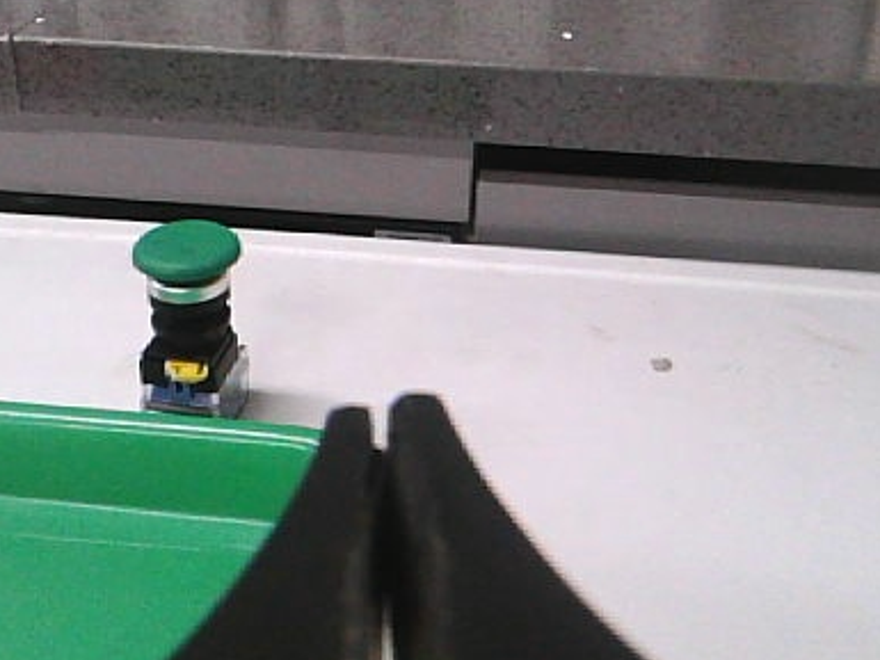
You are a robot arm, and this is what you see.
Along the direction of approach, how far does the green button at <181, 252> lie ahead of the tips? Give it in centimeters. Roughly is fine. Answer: 26cm
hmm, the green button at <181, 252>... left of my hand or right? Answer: left
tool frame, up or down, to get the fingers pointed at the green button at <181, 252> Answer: down
